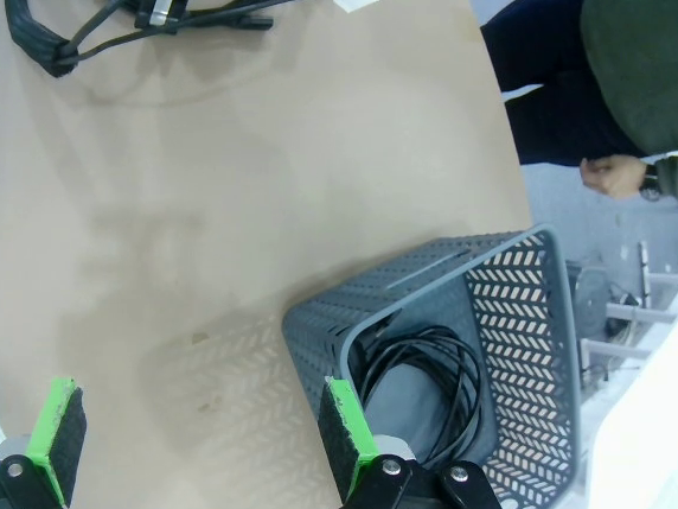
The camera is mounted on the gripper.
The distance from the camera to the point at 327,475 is 0.334 m.
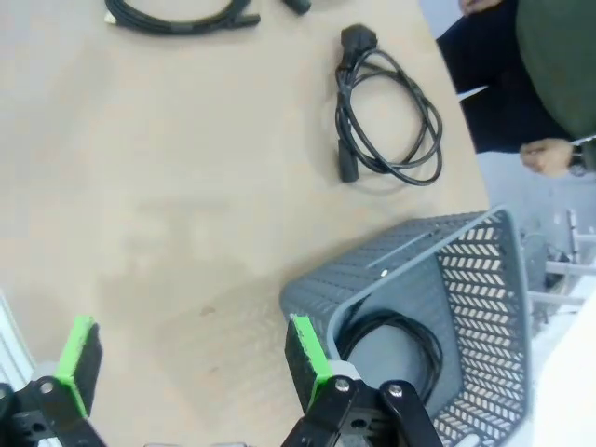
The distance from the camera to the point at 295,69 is 0.318 m.
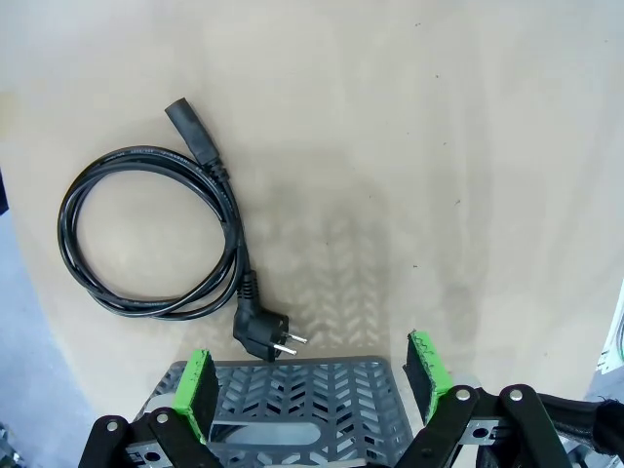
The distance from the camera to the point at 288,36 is 0.199 m.
